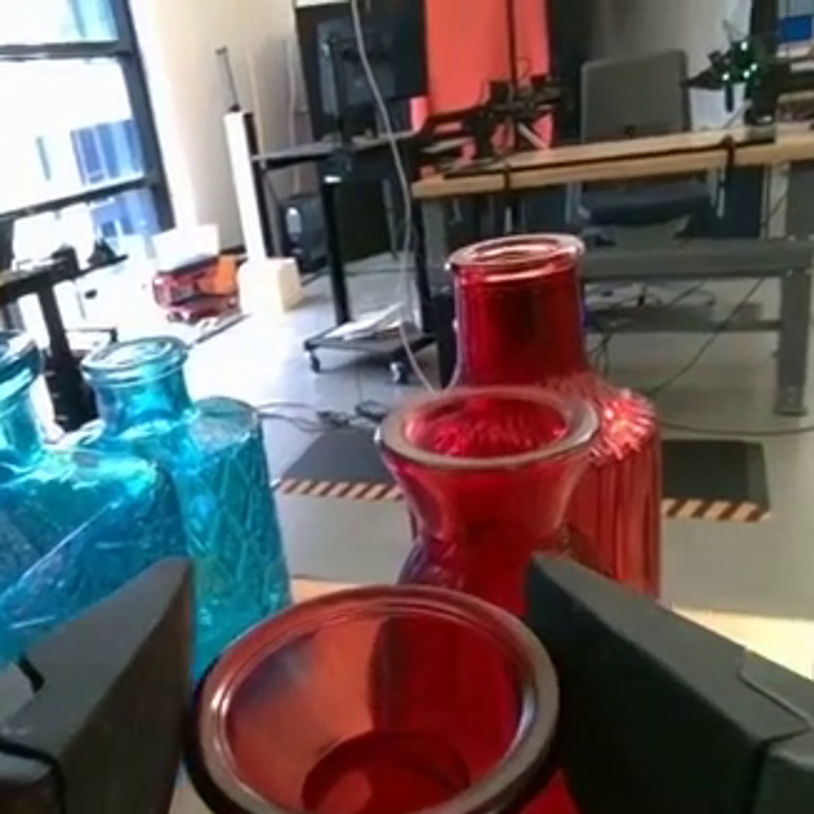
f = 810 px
Q: Dragging both straight at the camera, does the squat teal vase located at x=201, y=438 reach it after the red vase located at x=365, y=775?
1. no
2. yes
A: 2
Q: If the camera image is displayed rotated a half-turn, which side, right or left, would the red vase located at x=365, y=775 be on relative to the squat teal vase located at x=201, y=438?
1. right
2. left
A: 2
Q: If the gripper is at the image centre, which way, right or left, must it move in the image to reach the squat teal vase located at x=201, y=438?
1. right
2. left
A: 2
Q: Viewing this photo on a small screen that starts at the top and scrolls down, which of the red vase located at x=365, y=775 or the squat teal vase located at x=201, y=438 comes into view first?
1. the red vase
2. the squat teal vase
A: 2
